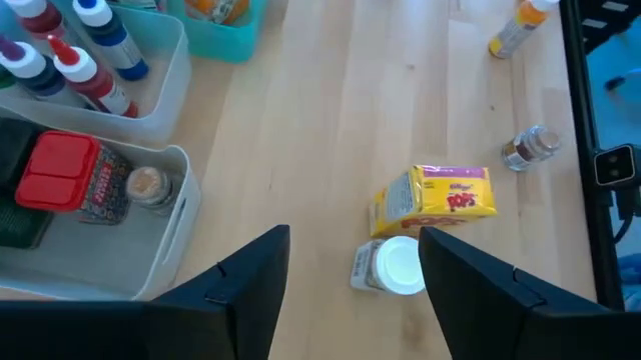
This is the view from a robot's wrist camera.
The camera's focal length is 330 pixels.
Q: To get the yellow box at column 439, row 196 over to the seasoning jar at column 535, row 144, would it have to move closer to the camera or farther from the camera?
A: farther
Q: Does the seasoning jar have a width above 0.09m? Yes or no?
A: no
